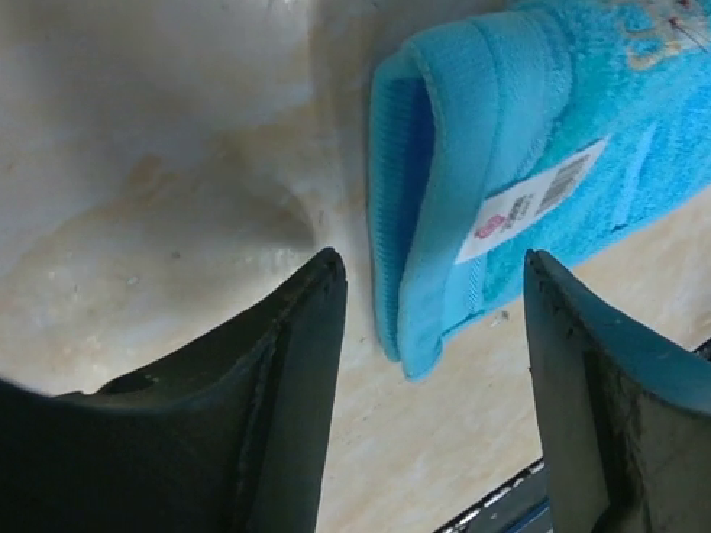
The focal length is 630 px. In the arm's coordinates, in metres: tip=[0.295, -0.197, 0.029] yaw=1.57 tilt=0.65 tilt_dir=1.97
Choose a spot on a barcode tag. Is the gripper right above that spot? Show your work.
Barcode tag: at (514, 207)
Spot straight below the gripper: (428, 261)
Offset right in the image ≈ 0.024 m
Offset up in the image ≈ 0.007 m
Image right, in the arm's axes = (cos(yaw), sin(yaw)) = (cos(1.57), sin(1.57)) = (0.001, 1.000)
Image up, in the arm's axes = (-sin(yaw), cos(yaw)) = (-1.000, 0.001)
Move = offset right * image right + offset up * image up = 0.024 * (0.001, 1.000) + 0.007 * (-1.000, 0.001) = (-0.007, 0.024) m
Goal = tip + move = (0.295, -0.197) + (-0.007, 0.024) = (0.288, -0.173) m
Length of the move = sqrt((-0.007)^2 + 0.024^2) = 0.025 m
Lined up (within 0.02 m)? 0.025 >= 0.02, so no
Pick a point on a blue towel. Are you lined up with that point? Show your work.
Blue towel: at (582, 102)
Spot straight below the gripper: (428, 261)
Offset right in the image ≈ 0.034 m
Offset up in the image ≈ 0.037 m
Image right, in the arm's axes = (cos(yaw), sin(yaw)) = (cos(1.57), sin(1.57)) = (0.001, 1.000)
Image up, in the arm's axes = (-sin(yaw), cos(yaw)) = (-1.000, 0.001)
Move = offset right * image right + offset up * image up = 0.034 * (0.001, 1.000) + 0.037 * (-1.000, 0.001) = (-0.037, 0.034) m
Goal = tip + move = (0.295, -0.197) + (-0.037, 0.034) = (0.258, -0.163) m
Length of the move = sqrt((-0.037)^2 + 0.034^2) = 0.050 m
Lined up (within 0.02 m)? 0.050 >= 0.02, so no
